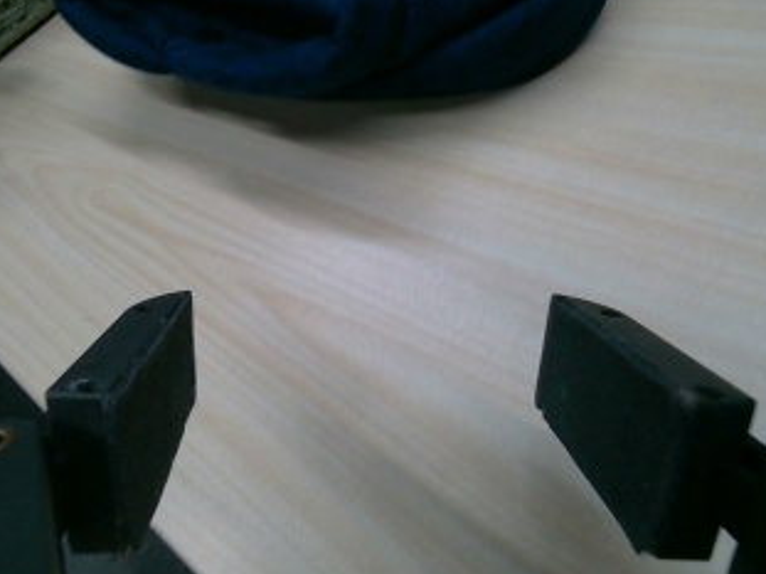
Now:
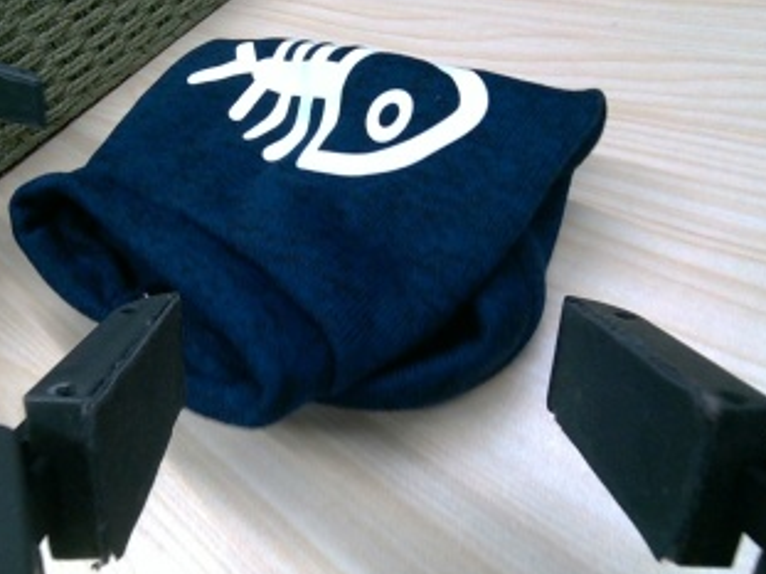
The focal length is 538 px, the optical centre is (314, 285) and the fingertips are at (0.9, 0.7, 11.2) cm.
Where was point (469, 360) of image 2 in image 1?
[535, 11]
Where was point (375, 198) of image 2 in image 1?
out of view
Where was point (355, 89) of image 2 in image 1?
out of view
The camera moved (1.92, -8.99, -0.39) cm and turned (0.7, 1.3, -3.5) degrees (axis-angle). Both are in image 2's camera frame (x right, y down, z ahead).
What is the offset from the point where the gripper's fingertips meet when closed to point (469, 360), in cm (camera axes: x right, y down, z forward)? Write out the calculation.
Same point in image 1: (535, 11)
Lens distortion: small
With the camera's turn undone = (535, 11) rotated by (-0.7, -1.3, 3.5) degrees = (535, 35)
Disparity in y = 35 - 360 = -325 px
Pixels from centre = 35 - 285 = -250 px
Depth = (focal length × move down - pixels from centre × move ahead) / disparity = (538 × (-8.99) - (-250) × (-0.39)) / (-325) = (-4836.62 - 97.5) / (-325) = -4934.12 / (-325) = 15.2 cm
Right of the camera = (x - centre x) × depth / focal length = (469 - 314) × 15.2 / 538 = 4.4 cm
Down from the camera = (y - centre y) × depth / focal length = (360 - 285) × 15.2 / 538 = 2.1 cm
From the fingertips = (right, down, depth) - fingertips = (4.4, 2.1, 15.2) - (0.9, 0.7, 11.2) = (3.5, 1.4, 4.0) cm
Would the fingertips close on that exact spot? no
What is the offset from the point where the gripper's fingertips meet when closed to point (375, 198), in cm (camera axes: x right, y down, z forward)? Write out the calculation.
Same point in image 1: out of view, so can't triangulate
Estimated depth ≈ 19.0 cm
Right of the camera = (x - centre x) × depth / focal length = (375 - 314) × 19.0 / 538 = 2.2 cm
Down from the camera = (y - centre y) × depth / focal length = (198 - 285) × 19.0 / 538 = -3.1 cm
From the fingertips = (right, down, depth) - fingertips = (2.2, -3.1, 19.0) - (0.9, 0.7, 11.2) = (1.3, -3.8, 7.8) cm
Would the fingertips close on that exact spot? no
